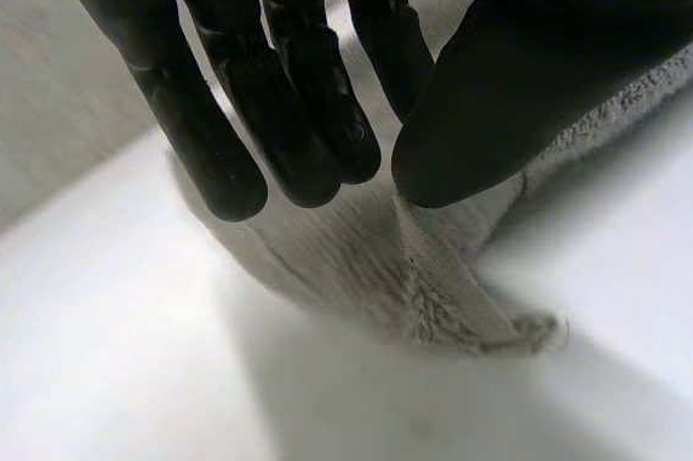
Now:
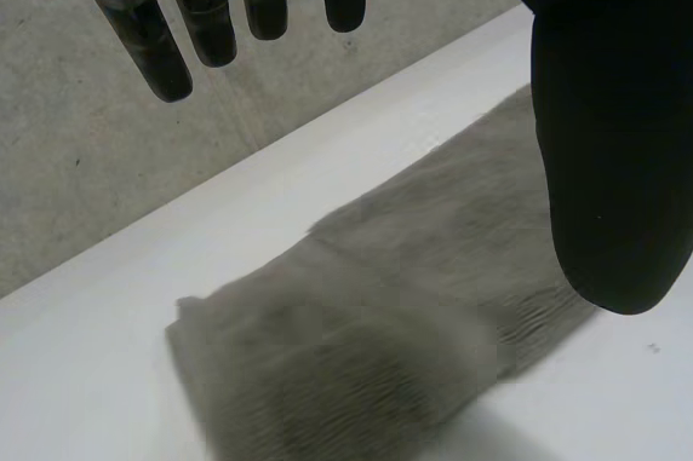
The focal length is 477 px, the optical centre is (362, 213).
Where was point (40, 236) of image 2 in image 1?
[110, 115]
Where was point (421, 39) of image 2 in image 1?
out of view
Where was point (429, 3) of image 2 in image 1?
out of view
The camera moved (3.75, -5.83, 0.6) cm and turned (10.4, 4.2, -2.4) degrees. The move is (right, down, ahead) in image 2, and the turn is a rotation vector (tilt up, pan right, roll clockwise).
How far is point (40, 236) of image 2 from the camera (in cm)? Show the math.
Same point in image 1: (110, 115)
Lens distortion: small
Without the rotation = (110, 115) rotated by (-10.4, -4.2, 2.4) degrees = (73, 189)
Parallax in y = 189 - 236 = -47 px
Pixels from centre = 189 - 213 = -24 px
Depth = (focal length * move down - pixels from centre * move ahead) / parallax = (477 * (-5.83) - (-24) * 0.6) / (-47) = (-2780.91 - (-14.4)) / (-47) = -2766.51 / (-47) = 58.9 cm
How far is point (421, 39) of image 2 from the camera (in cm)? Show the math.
Same point in image 1: out of view, so can't triangulate
Estimated depth ~ 82.2 cm
